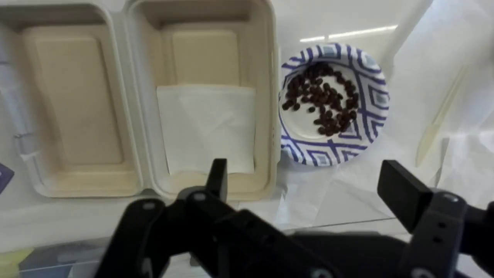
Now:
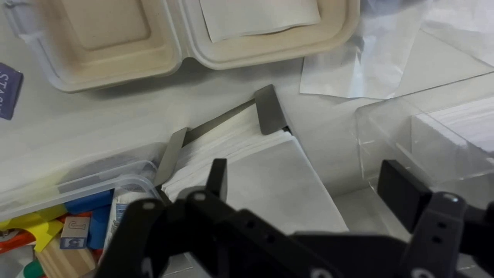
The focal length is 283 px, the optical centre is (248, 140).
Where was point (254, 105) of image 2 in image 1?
hidden
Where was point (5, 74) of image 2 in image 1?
[0, 171]
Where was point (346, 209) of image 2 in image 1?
out of view
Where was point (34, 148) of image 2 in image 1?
[8, 226]
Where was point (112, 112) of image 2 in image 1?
[81, 208]
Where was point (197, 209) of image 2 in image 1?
on the gripper
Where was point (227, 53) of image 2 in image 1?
[179, 187]
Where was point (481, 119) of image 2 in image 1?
hidden
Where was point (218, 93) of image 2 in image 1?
hidden
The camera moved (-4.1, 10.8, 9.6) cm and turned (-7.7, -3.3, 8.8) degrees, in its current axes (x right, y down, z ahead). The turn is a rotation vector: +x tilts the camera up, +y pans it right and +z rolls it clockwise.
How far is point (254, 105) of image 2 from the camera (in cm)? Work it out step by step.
In image 1: hidden, so can't triangulate
Depth by eye ≈ 32.6 cm
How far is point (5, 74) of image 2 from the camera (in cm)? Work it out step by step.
In image 1: (0, 171)
Lens distortion: small
With the camera's turn undone = (0, 171) rotated by (7.7, 3.3, -8.8) degrees = (35, 167)
Shift in y = 167 - 74 = 93 px
Pixels from centre = 167 - 140 = 27 px
Depth = (focal length * move down - pixels from centre * move ahead) / shift = (283 * 10.8 - 27 * 9.6) / 93 = (3056.4 - 259.2) / 93 = 2797.2 / 93 = 30.1 cm
